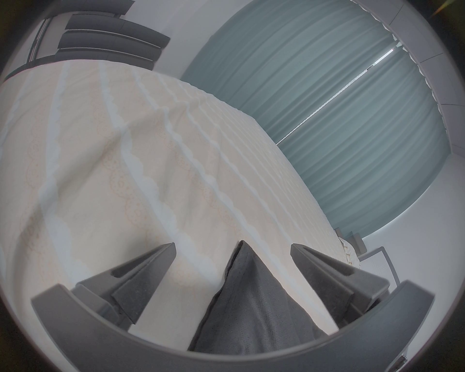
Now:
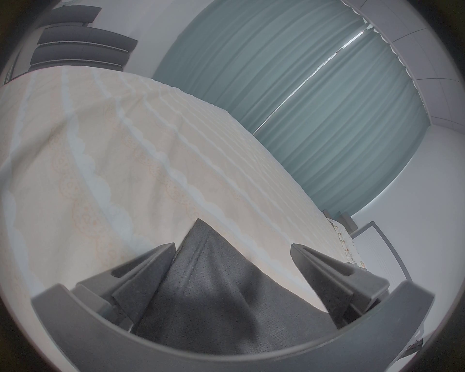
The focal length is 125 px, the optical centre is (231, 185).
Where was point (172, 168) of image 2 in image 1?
[220, 191]
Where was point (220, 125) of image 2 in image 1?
[250, 137]
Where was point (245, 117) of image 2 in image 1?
[271, 126]
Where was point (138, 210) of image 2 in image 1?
[200, 234]
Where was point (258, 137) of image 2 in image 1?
[281, 148]
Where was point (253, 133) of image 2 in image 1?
[277, 143]
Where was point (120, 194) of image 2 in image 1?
[184, 219]
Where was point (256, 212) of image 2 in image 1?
[282, 232]
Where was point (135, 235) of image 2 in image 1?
[200, 257]
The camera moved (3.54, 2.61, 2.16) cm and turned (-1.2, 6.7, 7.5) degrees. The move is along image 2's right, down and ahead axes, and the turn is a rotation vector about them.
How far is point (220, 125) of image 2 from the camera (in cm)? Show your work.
Same point in image 1: (250, 137)
Lens distortion: small
Without the rotation = (250, 137) rotated by (1.2, -6.7, -7.5) degrees = (229, 133)
Shift in x = 229 - 220 = 9 px, too small to triangulate
Estimated depth: about 43.8 cm
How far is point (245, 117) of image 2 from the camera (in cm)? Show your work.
Same point in image 1: (271, 126)
Lens distortion: too large to triangulate
Estimated depth: about 118.0 cm
